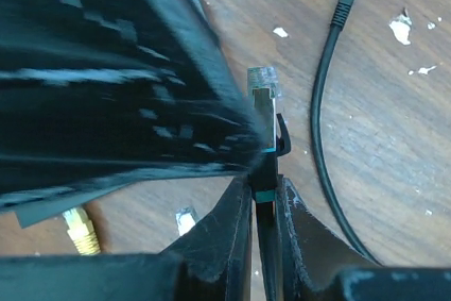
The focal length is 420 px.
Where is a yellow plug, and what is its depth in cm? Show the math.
Pixel: (81, 228)
Edges: (69, 236), (94, 228)
Apparent span = √((94 - 69)² + (236 - 228)²) = 26 px
True span ≈ 1.6 cm
Depth = focal length · true span / apparent span = 420 · 1.6 / 26 = 25.8 cm
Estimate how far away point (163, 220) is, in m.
0.28
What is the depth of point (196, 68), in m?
0.07
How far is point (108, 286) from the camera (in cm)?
3.3
